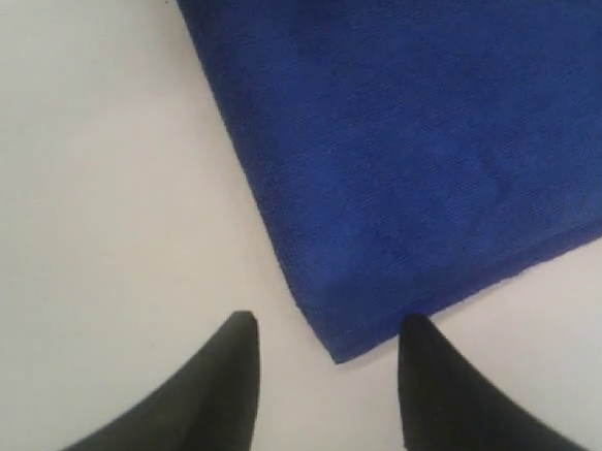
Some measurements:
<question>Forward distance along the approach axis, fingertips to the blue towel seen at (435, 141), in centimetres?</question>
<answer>6.9 centimetres</answer>
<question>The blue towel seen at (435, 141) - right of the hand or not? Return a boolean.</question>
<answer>True</answer>
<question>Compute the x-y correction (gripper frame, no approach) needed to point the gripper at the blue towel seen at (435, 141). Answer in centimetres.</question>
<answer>Right: 3.7 centimetres, then up: 3.5 centimetres</answer>
